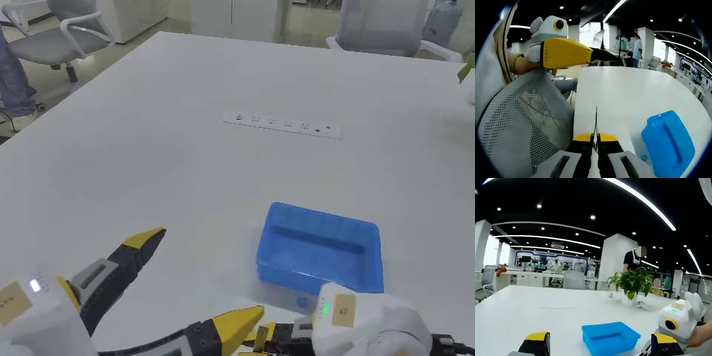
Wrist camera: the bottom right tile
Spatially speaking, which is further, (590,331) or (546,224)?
(546,224)

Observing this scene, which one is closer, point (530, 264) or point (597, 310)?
point (597, 310)

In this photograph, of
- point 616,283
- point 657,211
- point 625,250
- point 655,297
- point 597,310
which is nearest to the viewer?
point 597,310

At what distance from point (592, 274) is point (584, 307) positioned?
2.919 metres

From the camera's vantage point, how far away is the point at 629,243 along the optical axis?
128.47 inches

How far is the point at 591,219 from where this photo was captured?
2.987 m

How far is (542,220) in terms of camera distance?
3.038 metres

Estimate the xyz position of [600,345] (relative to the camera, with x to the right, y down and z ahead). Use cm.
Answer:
(1.7, 24.7, 25.3)

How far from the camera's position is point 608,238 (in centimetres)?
371.3

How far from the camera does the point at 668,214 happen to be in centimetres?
160.3

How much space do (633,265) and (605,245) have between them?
7.572 feet

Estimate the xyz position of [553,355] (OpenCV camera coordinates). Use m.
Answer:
(-0.116, 0.227, 0.177)

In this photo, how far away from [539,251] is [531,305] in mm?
5437

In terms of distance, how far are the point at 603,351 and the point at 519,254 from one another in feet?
21.011

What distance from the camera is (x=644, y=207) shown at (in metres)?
1.896

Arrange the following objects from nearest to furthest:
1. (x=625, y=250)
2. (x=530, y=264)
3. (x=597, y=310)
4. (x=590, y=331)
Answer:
(x=590, y=331), (x=597, y=310), (x=625, y=250), (x=530, y=264)

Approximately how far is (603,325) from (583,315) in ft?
0.651

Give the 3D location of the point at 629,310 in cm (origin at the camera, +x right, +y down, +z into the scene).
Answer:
(25.7, 30.2, 63.1)

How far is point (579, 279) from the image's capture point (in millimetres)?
1893

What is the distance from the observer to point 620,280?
793 millimetres

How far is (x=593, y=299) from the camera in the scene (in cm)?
82.8

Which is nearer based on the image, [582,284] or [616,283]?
[616,283]

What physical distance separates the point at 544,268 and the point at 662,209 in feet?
17.323
